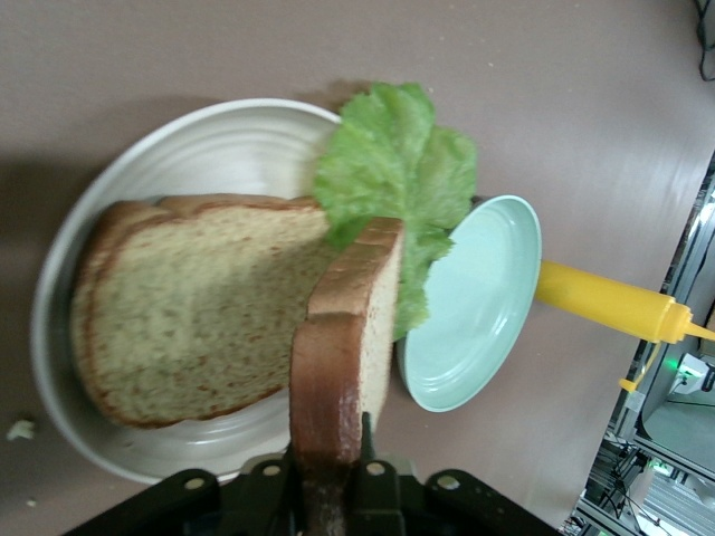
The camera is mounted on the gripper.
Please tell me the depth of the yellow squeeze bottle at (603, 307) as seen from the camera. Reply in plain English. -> Estimated at 43.9cm.
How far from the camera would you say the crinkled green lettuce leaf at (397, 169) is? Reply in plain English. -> The crinkled green lettuce leaf at (397, 169) sits about 23.3cm away.
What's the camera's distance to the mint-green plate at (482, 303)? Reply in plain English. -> I'd estimate 42.4cm.
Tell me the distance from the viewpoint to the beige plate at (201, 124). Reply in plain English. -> Maybe 17.3cm.
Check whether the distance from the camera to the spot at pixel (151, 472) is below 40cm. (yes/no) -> Yes.
